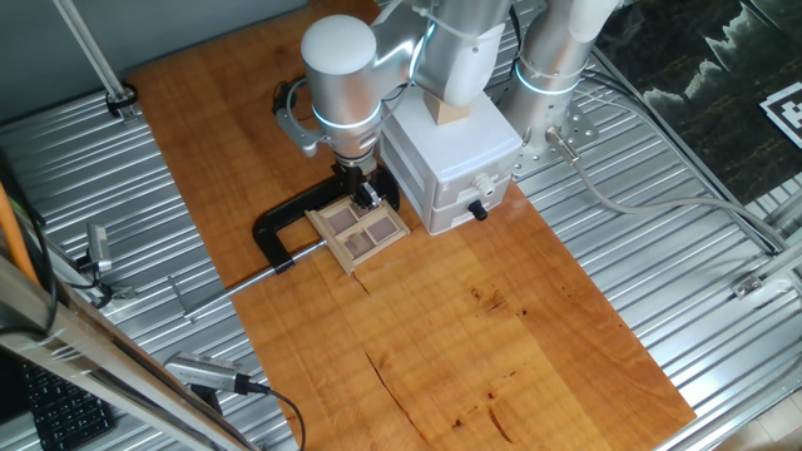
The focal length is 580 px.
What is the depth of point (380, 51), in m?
0.741
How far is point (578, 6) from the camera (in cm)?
89.2
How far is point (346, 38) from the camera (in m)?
0.695
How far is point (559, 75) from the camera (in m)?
1.043
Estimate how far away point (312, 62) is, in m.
0.722
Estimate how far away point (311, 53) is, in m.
0.709
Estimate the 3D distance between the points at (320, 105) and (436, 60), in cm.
17.2
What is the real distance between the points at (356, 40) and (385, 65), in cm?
7.4
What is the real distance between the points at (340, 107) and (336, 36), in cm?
11.3
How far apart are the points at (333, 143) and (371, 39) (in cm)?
19.8
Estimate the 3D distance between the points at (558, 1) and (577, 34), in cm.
6.9
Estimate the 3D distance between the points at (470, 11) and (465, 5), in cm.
1.0
